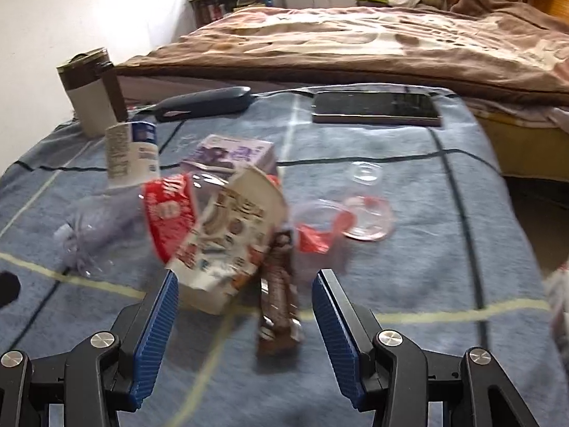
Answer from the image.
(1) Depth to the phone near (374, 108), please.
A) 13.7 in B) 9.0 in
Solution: A
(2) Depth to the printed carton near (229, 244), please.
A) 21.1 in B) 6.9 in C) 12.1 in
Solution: B
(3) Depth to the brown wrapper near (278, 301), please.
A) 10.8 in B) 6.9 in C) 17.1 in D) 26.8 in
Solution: B
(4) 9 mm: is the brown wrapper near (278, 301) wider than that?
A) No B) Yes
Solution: B
